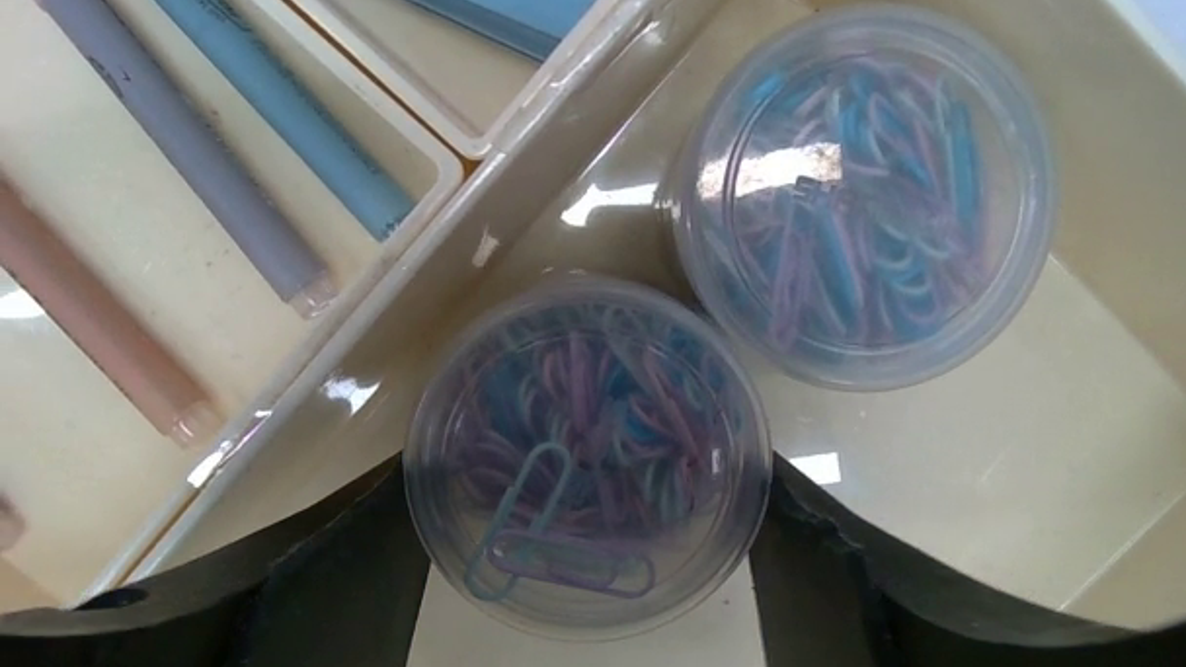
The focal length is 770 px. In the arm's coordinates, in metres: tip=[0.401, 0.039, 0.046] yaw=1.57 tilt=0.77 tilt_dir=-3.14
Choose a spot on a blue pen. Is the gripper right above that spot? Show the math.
Blue pen: pixel (279, 92)
Spot straight below the gripper: (592, 466)
Error right in the picture ≈ -0.065 m
Error up in the picture ≈ 0.075 m
Picture right, in the arm's axes = (cos(yaw), sin(yaw)) = (cos(1.57), sin(1.57)) = (0.001, 1.000)
Picture up, in the arm's axes = (-sin(yaw), cos(yaw)) = (-1.000, 0.001)
Move = error right × picture right + error up × picture up = -0.065 × (0.001, 1.000) + 0.075 × (-1.000, 0.001) = (-0.075, -0.065) m
Goal = tip + move = (0.401, 0.039) + (-0.075, -0.065) = (0.326, -0.026) m
Length of the move = √((-0.075)² + (-0.065)²) = 0.099 m
Lined up (within 0.02 m)? 0.099 ≥ 0.02, so no
